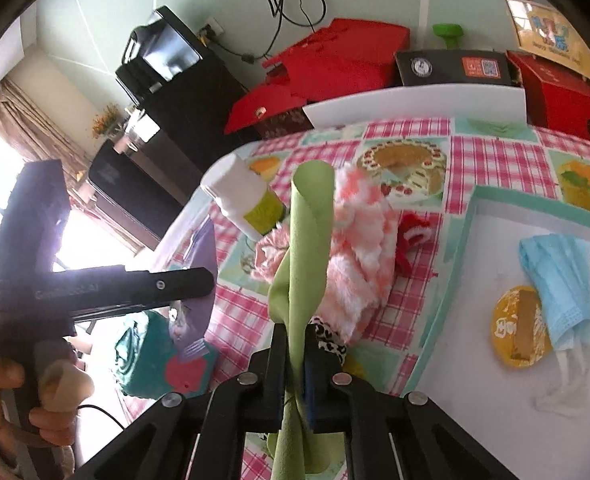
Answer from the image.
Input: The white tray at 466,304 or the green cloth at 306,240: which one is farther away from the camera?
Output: The white tray.
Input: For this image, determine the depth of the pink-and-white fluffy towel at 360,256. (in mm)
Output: 160 millimetres.
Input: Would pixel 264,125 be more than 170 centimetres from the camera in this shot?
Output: No.
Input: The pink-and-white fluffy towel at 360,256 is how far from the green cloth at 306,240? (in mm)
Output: 77 millimetres.
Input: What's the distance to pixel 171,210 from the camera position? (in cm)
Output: 72.3 centimetres.
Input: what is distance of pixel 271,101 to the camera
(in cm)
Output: 52.8 centimetres.
